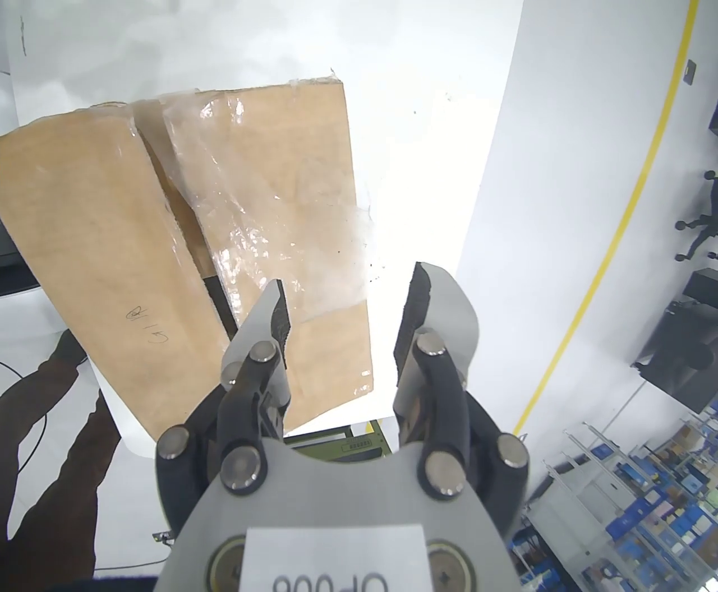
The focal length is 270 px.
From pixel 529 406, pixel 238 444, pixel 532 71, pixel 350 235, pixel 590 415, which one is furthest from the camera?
pixel 590 415

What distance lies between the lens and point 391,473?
2.27 inches

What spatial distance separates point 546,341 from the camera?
1.784 meters

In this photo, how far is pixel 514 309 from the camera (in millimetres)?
1529

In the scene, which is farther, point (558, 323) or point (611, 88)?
point (558, 323)

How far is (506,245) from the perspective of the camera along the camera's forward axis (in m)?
1.292

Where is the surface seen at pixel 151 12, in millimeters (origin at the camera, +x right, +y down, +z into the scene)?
(-191, -274, 236)

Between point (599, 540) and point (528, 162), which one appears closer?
point (528, 162)

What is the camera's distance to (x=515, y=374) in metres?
1.877

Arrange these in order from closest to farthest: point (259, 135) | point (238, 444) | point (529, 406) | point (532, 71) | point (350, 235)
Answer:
point (238, 444), point (259, 135), point (350, 235), point (532, 71), point (529, 406)

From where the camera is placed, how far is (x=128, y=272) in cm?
18.7

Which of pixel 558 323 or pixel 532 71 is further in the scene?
pixel 558 323

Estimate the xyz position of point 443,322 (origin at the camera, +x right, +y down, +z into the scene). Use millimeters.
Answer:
(33, 12, 92)

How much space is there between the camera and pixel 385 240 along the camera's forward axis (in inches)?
16.40

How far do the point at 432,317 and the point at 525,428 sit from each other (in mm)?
3069

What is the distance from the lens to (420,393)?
7.8cm

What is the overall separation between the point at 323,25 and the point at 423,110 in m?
0.154

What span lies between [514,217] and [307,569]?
1.483m

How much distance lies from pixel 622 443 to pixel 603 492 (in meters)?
1.796

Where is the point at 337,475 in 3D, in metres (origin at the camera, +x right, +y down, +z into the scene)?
(-0.002, 0.041, 0.057)

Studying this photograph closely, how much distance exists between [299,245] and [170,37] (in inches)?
10.42

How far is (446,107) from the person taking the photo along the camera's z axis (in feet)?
1.159

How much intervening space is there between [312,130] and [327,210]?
5.6 cm
